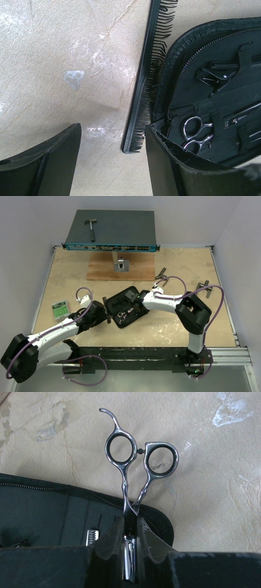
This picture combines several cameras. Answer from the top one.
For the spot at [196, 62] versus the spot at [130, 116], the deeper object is the spot at [130, 116].
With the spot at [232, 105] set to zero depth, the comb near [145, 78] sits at -2 in.
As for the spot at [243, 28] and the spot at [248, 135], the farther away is the spot at [248, 135].
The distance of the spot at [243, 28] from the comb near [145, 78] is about 3 in.
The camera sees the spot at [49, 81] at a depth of 5 in.
